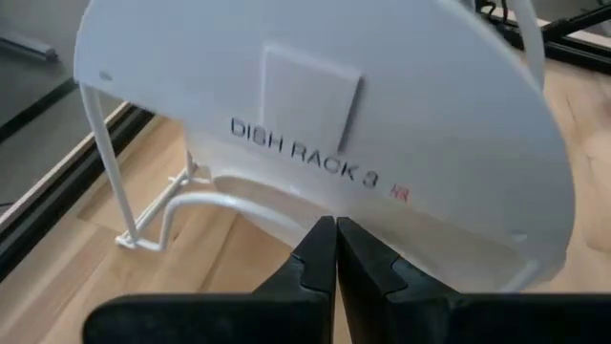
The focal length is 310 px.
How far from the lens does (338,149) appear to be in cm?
9.3

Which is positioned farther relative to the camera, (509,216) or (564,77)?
(564,77)

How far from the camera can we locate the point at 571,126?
0.45 meters

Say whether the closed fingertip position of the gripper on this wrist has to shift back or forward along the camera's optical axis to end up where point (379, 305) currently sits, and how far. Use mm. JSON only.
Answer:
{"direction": "back", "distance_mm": 47}

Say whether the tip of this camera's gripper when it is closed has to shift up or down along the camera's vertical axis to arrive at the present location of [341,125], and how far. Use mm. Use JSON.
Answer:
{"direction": "up", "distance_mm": 33}

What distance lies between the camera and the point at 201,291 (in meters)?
0.24

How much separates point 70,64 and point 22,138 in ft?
1.64

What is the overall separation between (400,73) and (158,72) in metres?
0.07

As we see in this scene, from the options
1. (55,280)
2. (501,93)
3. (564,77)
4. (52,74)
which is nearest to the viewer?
(501,93)

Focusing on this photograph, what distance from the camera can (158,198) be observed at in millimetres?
277

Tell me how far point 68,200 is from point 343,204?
26.5 cm

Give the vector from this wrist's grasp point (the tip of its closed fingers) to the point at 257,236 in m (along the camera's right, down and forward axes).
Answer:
(-0.055, 0.035, 0.164)

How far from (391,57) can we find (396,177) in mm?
35

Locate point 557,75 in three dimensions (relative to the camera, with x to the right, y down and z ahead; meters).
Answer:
(0.437, -0.176, 0.537)

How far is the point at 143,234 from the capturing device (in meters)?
0.26

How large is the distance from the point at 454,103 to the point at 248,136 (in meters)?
0.06

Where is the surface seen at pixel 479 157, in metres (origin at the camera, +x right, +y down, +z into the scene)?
(0.048, -0.005, 0.086)

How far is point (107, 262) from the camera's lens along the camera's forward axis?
24.0 centimetres

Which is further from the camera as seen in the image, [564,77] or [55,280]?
[564,77]

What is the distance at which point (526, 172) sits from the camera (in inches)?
3.37

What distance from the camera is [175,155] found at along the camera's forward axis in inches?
12.17

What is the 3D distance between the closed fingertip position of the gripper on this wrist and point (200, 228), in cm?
19.3

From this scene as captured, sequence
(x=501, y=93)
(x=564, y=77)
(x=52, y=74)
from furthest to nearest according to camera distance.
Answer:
(x=52, y=74), (x=564, y=77), (x=501, y=93)

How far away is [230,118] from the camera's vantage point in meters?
0.09

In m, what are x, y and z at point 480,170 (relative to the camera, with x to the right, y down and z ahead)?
(0.050, -0.001, 0.089)

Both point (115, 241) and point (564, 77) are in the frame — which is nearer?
point (115, 241)
